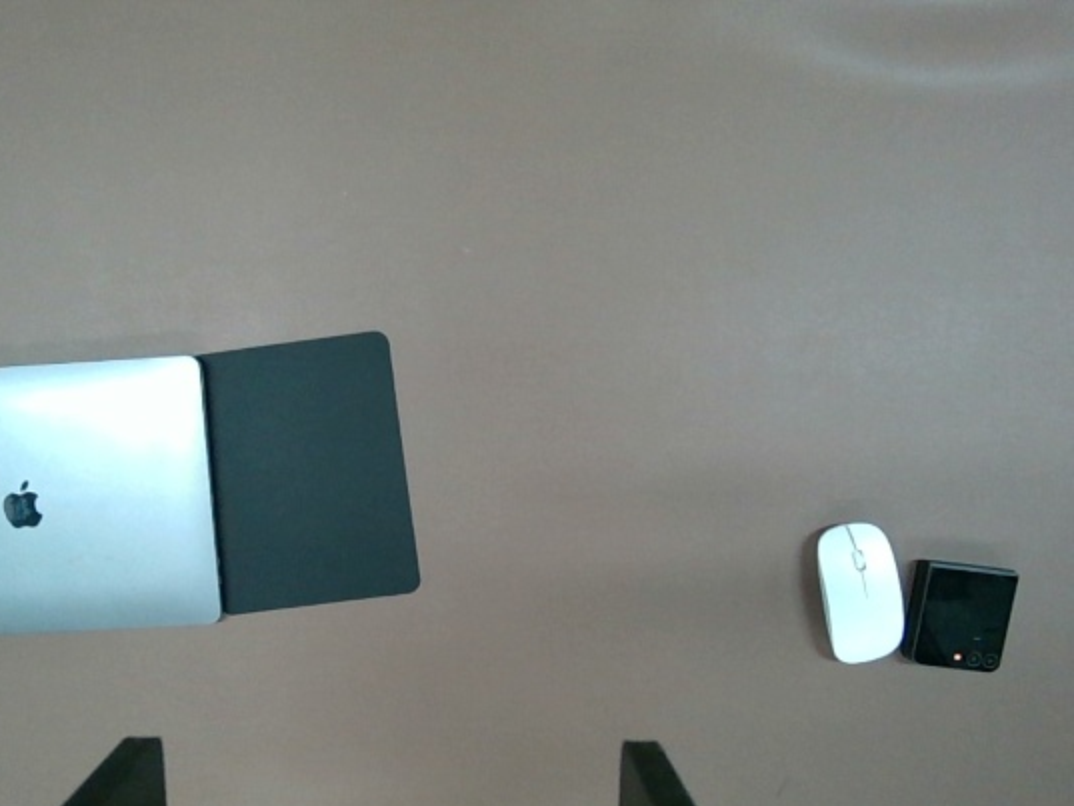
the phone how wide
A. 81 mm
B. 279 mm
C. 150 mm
A.

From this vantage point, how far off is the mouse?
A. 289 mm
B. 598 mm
B.

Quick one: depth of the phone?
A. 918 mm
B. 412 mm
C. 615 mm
C.

